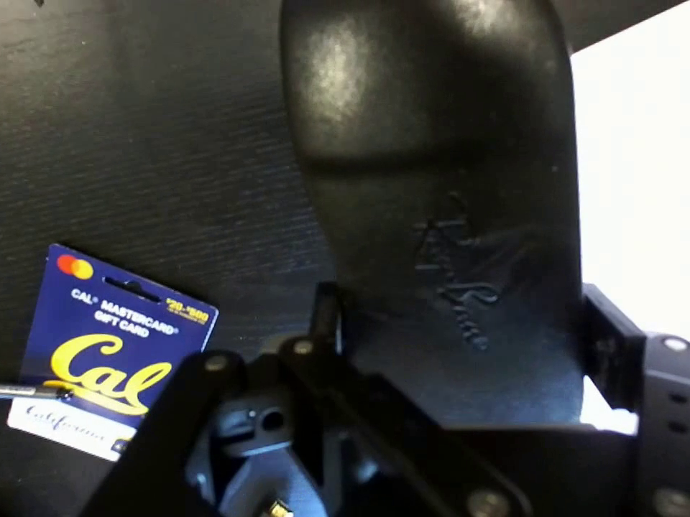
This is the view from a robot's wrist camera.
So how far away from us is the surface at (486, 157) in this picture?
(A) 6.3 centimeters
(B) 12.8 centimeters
B
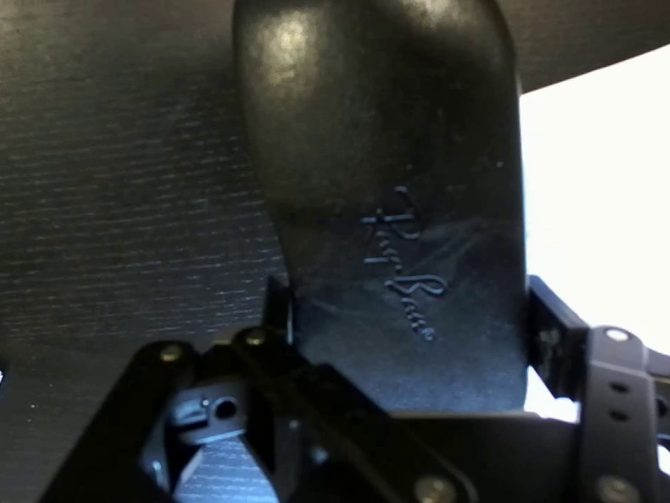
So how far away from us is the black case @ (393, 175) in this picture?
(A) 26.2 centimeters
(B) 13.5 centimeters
B
